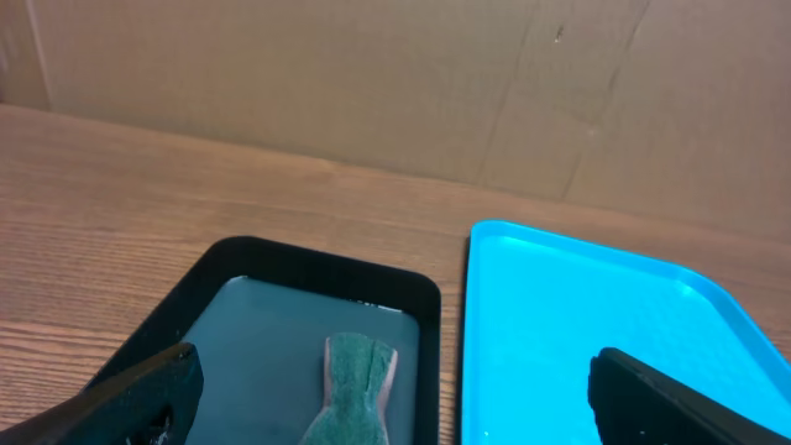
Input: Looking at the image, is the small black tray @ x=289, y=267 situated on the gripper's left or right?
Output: Should be left.
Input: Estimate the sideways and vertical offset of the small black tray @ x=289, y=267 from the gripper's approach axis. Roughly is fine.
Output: Move 0.09 m to the left and 0.11 m down.
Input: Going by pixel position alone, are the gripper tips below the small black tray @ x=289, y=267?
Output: Yes.
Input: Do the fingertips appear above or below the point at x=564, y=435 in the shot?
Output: In the shot, the fingertips are above the point at x=564, y=435.
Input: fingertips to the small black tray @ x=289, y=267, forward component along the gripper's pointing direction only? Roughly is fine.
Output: Roughly 0.21 m ahead of the tips.
